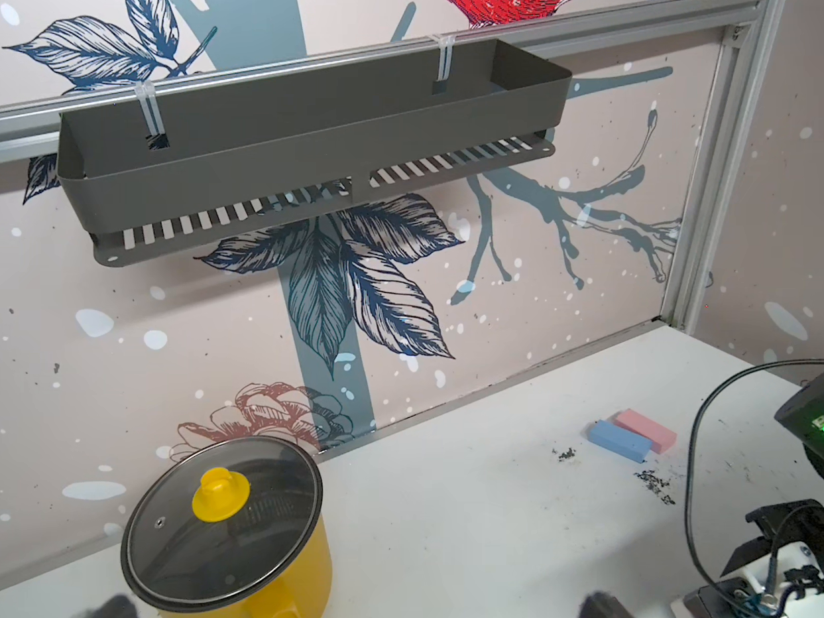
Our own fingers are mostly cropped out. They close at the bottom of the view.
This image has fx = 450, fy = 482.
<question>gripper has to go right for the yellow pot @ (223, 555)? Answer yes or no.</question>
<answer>no</answer>
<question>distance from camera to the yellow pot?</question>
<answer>around 34.7 cm</answer>
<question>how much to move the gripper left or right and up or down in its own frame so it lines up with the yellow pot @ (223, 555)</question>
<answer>left by 10.2 cm, down by 19.5 cm</answer>
